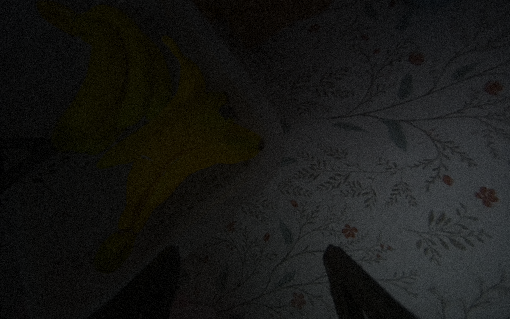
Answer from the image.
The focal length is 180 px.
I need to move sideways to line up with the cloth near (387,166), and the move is 146 millimetres to the right.
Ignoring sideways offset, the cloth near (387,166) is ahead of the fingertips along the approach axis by 109 millimetres.
